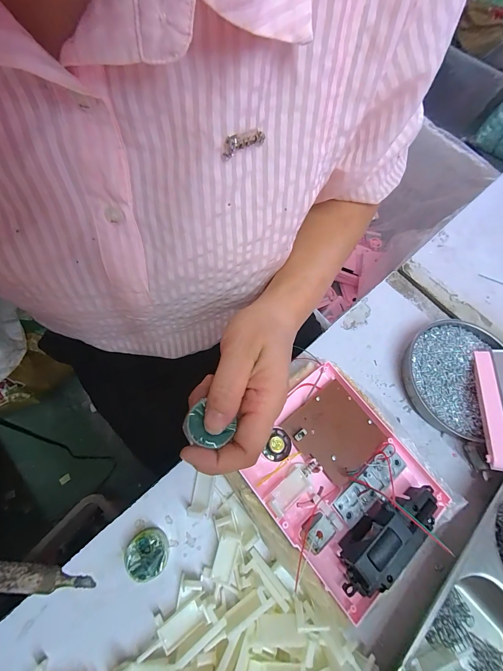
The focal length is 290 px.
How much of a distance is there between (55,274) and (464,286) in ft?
1.53

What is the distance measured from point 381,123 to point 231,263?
146mm

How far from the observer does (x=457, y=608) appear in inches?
10.18

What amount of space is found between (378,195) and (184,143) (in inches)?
8.24

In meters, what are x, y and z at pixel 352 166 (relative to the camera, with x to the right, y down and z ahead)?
(0.080, -0.133, 0.232)

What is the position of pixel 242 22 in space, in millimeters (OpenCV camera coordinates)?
(-3, -127, 119)

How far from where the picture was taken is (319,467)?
260 millimetres

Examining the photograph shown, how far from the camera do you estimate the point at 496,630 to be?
0.25 metres

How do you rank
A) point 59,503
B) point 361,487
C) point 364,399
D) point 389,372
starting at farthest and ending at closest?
point 59,503, point 389,372, point 364,399, point 361,487

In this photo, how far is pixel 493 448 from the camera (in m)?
0.28

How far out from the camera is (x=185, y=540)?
26.0cm

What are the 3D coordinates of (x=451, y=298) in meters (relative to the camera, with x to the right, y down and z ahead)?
(0.265, -0.048, 0.389)

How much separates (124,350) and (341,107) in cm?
28.3

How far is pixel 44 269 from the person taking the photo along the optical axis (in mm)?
193

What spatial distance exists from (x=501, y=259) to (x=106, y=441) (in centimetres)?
104.3

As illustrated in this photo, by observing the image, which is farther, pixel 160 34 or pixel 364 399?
pixel 364 399

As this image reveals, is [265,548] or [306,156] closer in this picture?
[306,156]

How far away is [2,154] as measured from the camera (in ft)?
0.49

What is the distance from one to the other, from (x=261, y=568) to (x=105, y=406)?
316 mm

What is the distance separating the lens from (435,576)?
26.8 centimetres

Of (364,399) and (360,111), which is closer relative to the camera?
(360,111)

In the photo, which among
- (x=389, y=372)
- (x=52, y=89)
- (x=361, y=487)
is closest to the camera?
(x=52, y=89)

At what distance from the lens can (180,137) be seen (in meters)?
0.17
